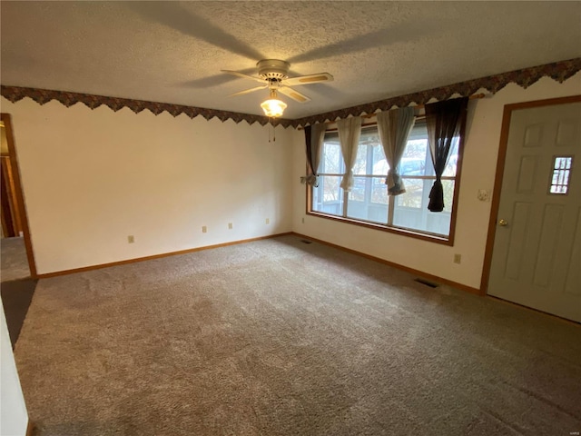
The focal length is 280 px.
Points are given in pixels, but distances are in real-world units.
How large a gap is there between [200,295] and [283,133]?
11.6 ft

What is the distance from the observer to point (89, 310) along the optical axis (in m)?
2.85

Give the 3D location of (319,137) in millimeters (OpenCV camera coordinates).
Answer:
(510, -1434, 4988)

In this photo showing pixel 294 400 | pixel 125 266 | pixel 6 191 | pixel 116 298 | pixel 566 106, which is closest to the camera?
pixel 294 400

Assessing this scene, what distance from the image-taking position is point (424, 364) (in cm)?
205

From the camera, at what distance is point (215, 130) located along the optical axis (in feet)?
15.3

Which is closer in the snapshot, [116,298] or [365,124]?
[116,298]

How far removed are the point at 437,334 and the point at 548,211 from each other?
5.27 feet

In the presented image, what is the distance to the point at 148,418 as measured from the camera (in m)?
1.62

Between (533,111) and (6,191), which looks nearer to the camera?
(533,111)

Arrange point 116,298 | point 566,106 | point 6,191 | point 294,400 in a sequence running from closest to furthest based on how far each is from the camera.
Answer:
point 294,400
point 566,106
point 116,298
point 6,191

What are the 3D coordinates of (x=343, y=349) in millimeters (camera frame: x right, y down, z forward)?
(423, 1045, 2227)

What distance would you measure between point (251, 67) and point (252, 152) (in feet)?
8.37

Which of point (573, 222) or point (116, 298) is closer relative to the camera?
point (573, 222)

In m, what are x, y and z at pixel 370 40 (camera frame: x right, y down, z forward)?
(0.59, -1.31, 2.06)

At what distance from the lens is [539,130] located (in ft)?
8.63

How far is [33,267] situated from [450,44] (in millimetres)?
5174

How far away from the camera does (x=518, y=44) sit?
6.96ft

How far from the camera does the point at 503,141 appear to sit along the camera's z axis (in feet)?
9.36

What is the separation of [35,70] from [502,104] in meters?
4.62

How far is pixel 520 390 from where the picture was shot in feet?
5.97

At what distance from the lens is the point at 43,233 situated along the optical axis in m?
3.60

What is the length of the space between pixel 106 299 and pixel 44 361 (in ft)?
3.32
